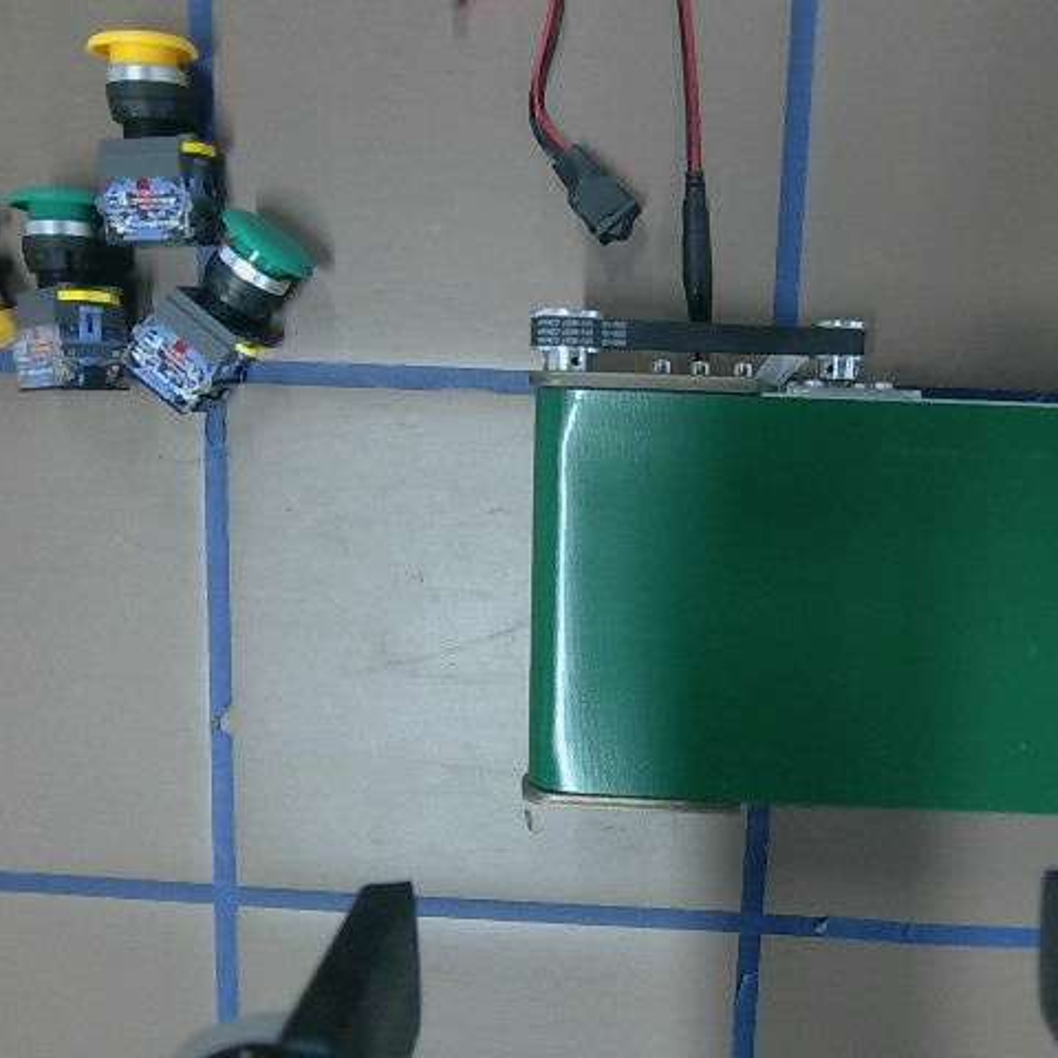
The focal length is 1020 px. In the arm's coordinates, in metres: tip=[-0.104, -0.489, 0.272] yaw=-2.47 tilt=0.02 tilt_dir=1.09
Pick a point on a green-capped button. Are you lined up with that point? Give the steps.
Green-capped button: at (254, 236)
Going straight down, the gripper lands at: (690, 621)
Gap right in the picture ≈ -0.165 m
Gap up in the picture ≈ 0.145 m
Picture right, in the arm's axes = (cos(yaw), sin(yaw)) = (cos(-2.47), sin(-2.47)) = (-0.783, -0.622)
Picture up, in the arm's axes = (-sin(yaw), cos(yaw)) = (0.622, -0.783)
Move = gap right × picture right + gap up × picture up = -0.165 × (-0.783, -0.622) + 0.145 × (0.622, -0.783) = (0.219, -0.011) m
Target = tip + move = (-0.104, -0.489) + (0.219, -0.011) = (0.115, -0.500) m
Length of the move = √(0.219² + (-0.011)²) = 0.219 m
Lined up (within 0.02 m)? 0.219 ≥ 0.02, so no
